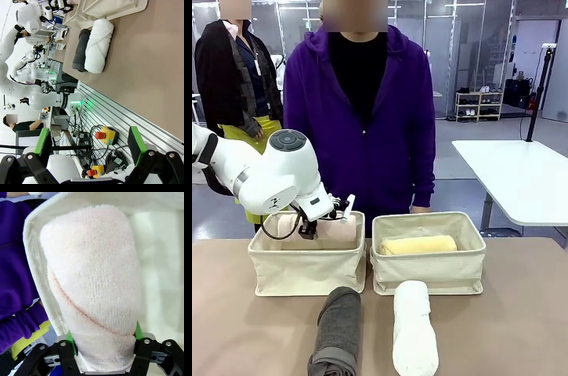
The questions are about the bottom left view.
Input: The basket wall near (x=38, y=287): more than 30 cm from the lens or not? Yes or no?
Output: no
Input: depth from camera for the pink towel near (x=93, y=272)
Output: about 8.2 cm
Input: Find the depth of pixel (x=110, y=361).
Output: about 10.8 cm
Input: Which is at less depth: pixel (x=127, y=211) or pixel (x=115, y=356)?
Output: pixel (x=115, y=356)
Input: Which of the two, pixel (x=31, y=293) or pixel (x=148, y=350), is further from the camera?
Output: pixel (x=31, y=293)
